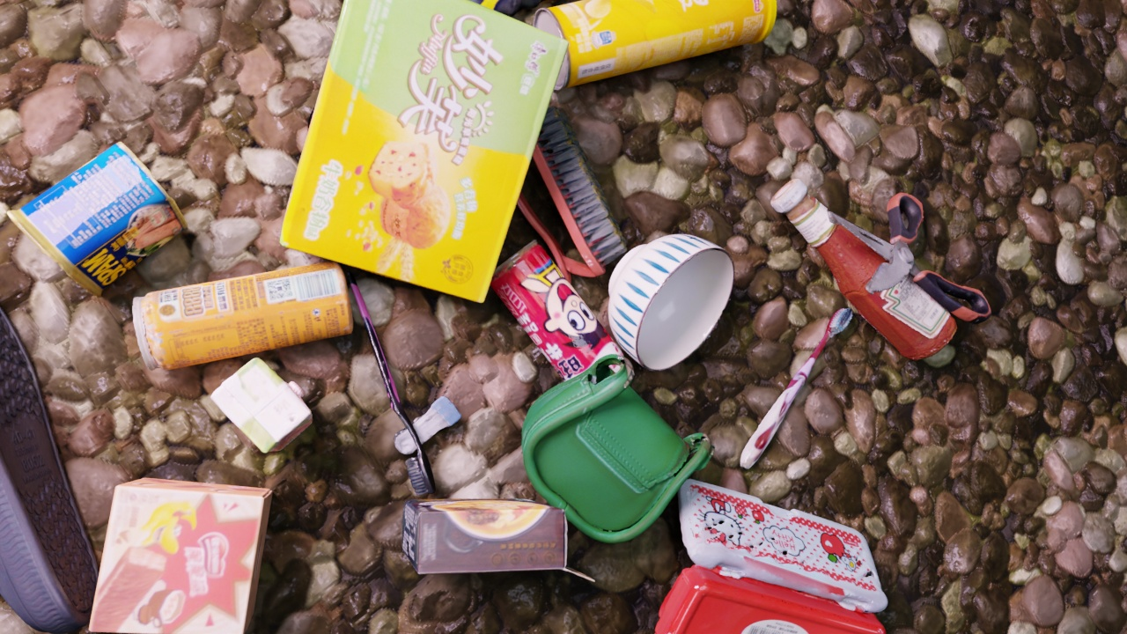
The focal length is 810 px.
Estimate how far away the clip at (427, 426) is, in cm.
64.4
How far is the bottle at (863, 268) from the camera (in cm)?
75.0
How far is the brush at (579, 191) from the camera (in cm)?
68.3
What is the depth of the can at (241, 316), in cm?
60.1
